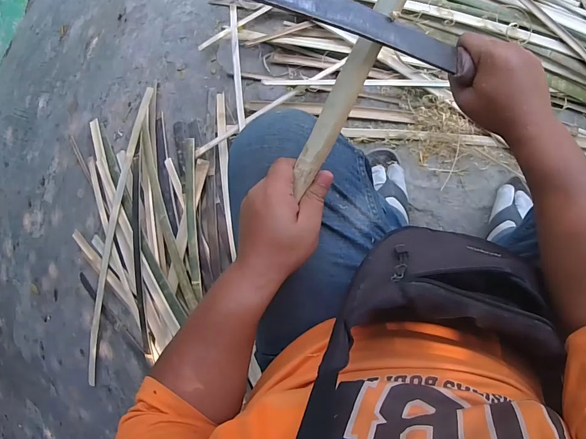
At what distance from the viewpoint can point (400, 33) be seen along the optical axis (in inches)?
11.82

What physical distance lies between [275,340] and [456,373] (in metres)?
0.22

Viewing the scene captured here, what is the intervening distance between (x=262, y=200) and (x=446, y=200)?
51.3 cm

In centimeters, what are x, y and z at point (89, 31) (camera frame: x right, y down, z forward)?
(-71.1, -58.0, 102.8)

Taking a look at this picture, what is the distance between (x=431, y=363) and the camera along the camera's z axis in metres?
0.30

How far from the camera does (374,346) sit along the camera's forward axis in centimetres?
33.2

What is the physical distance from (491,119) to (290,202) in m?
0.21

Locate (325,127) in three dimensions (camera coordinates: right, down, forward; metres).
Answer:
(0.029, -0.086, 0.351)

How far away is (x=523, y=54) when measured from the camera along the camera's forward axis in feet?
0.94

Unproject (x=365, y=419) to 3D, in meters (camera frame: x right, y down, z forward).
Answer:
(0.046, 0.149, 0.252)

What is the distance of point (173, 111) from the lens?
0.90 metres

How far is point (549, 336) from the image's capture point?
0.882 ft

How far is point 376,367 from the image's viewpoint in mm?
309

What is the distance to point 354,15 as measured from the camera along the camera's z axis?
28.7cm

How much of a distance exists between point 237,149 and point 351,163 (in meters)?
0.13

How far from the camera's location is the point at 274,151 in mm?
418
